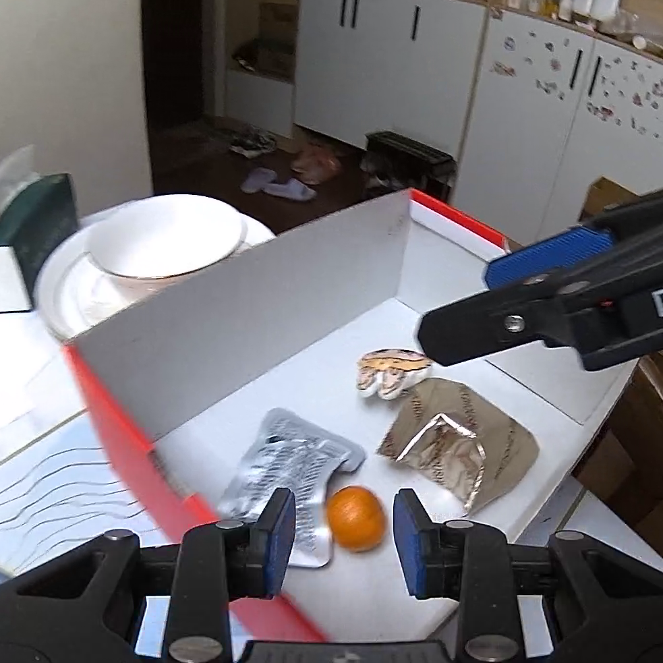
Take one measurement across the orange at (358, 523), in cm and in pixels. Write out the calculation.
True size ≈ 3.7 cm
Edges: (346, 486), (367, 551)
Apparent size = √((367 - 346)² + (551 - 486)²) = 68 px
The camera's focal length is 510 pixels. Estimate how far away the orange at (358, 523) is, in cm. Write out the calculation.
Depth = focal length · true size / apparent size = 510 · 3.7 / 68 = 27.8 cm
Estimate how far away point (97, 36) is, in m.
0.848
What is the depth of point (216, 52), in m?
2.446
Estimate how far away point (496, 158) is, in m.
1.728
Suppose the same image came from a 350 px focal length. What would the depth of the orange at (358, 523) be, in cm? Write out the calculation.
Depth = focal length · true size / apparent size = 350 · 3.7 / 68 = 19.0 cm
